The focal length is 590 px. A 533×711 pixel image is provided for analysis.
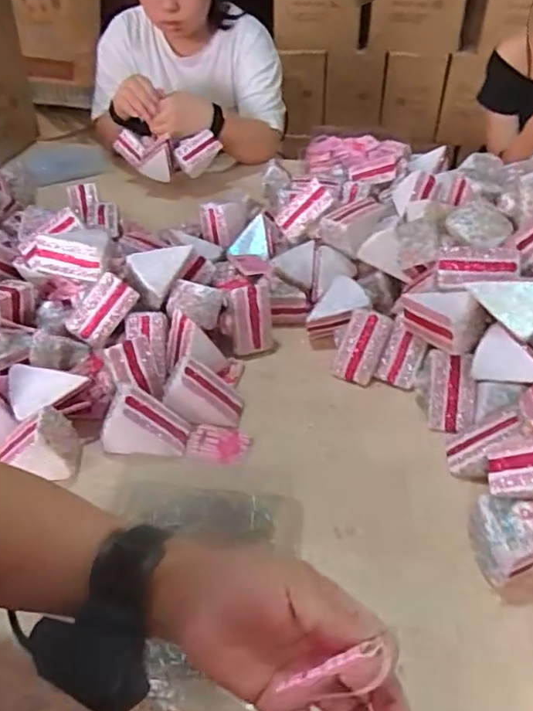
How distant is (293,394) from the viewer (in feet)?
2.491

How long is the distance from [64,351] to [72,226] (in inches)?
7.91

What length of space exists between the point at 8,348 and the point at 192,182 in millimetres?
730

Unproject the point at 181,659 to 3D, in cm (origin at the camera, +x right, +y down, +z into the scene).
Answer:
(-7.0, 24.9, 48.6)

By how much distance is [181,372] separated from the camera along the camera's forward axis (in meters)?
0.690

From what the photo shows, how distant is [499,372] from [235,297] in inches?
13.16

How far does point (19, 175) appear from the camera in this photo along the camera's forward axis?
3.746 ft

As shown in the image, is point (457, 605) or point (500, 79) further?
point (500, 79)

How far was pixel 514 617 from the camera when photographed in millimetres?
521

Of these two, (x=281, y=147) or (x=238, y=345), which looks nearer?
(x=238, y=345)

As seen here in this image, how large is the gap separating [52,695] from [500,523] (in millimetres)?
403

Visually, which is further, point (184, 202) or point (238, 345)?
point (184, 202)

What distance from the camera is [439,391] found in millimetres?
700

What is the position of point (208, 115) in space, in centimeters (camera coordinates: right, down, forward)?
(-12.5, -51.3, 125.6)

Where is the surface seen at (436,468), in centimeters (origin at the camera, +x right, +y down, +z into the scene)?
(18.4, 12.3, 65.0)

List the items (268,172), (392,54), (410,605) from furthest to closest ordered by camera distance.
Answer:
(392,54) → (268,172) → (410,605)

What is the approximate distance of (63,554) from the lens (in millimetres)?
362

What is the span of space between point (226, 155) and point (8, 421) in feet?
3.173

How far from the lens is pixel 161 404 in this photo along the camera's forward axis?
0.686 meters

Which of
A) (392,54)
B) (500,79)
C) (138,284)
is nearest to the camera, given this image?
(138,284)

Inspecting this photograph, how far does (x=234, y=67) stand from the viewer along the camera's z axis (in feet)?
4.668

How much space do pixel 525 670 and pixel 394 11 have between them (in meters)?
2.480

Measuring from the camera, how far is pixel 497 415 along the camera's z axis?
25.38 inches
